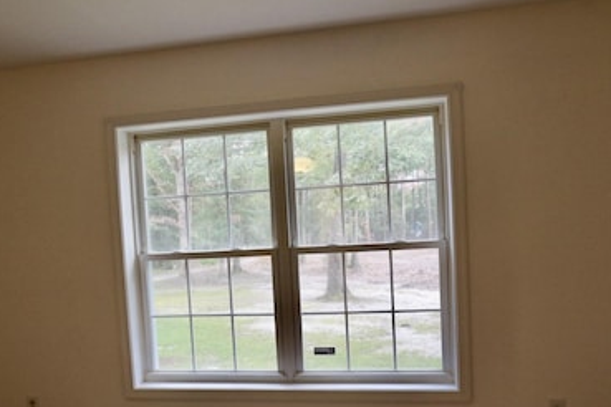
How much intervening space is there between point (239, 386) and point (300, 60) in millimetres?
1760

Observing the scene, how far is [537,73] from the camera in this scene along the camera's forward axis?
6.41ft

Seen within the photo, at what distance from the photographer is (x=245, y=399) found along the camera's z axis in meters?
2.06

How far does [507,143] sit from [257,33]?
135 cm

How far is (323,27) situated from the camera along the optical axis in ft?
6.92

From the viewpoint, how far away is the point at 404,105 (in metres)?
2.11

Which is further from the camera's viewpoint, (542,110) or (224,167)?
(224,167)

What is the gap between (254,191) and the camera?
226cm

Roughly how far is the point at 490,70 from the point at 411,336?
1.38 metres

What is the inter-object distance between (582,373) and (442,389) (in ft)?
2.13

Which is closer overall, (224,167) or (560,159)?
(560,159)

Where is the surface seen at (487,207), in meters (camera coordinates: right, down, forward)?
(0.88, 0.03, 1.94)

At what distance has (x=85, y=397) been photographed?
2191 millimetres

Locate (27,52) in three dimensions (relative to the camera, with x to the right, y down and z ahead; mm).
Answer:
(-1449, -771, 2193)

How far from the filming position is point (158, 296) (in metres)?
2.31

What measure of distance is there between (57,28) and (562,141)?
7.96 feet

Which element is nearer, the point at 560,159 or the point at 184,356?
the point at 560,159

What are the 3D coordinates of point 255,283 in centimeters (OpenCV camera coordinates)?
(-28, 47, 222)

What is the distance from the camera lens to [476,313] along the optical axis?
1.92 meters

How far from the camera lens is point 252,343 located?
2196 millimetres

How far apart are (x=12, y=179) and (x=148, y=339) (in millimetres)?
1211
